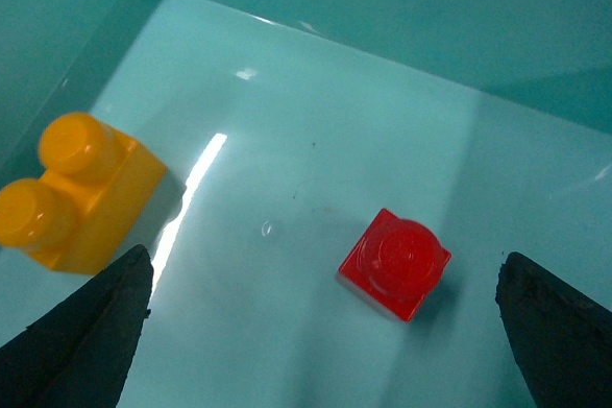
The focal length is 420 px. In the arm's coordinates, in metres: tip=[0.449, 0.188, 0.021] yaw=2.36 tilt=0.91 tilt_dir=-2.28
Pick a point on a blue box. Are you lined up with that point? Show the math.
Blue box: at (288, 115)
Where the gripper would land, going straight down: (322, 295)
Offset right in the picture ≈ -0.016 m
Offset up in the picture ≈ 0.090 m
Picture right, in the arm's axes = (cos(yaw), sin(yaw)) = (cos(2.36), sin(2.36)) = (-0.710, 0.704)
Picture up, in the arm's axes = (-sin(yaw), cos(yaw)) = (-0.704, -0.710)
Move = offset right × picture right + offset up × picture up = -0.016 × (-0.710, 0.704) + 0.090 × (-0.704, -0.710) = (-0.052, -0.075) m
New position = tip + move = (0.449, 0.188) + (-0.052, -0.075) = (0.397, 0.113) m
Distance to move = √((-0.052)² + (-0.075)²) = 0.091 m
Lined up (within 0.02 m)? 0.091 ≥ 0.02, so no
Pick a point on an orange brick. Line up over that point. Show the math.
Orange brick: at (74, 188)
Where the gripper would land, going straight down: (322, 295)
Offset right in the picture ≈ -0.097 m
Offset up in the picture ≈ 0.035 m
Picture right, in the arm's axes = (cos(yaw), sin(yaw)) = (cos(2.36), sin(2.36)) = (-0.710, 0.704)
Picture up, in the arm's axes = (-sin(yaw), cos(yaw)) = (-0.704, -0.710)
Move = offset right × picture right + offset up × picture up = -0.097 × (-0.710, 0.704) + 0.035 × (-0.704, -0.710) = (0.044, -0.093) m
New position = tip + move = (0.449, 0.188) + (0.044, -0.093) = (0.493, 0.095) m
Distance to move = √(0.044² + (-0.093)²) = 0.103 m
Already lined up (within 0.02 m)? 0.103 ≥ 0.02, so no
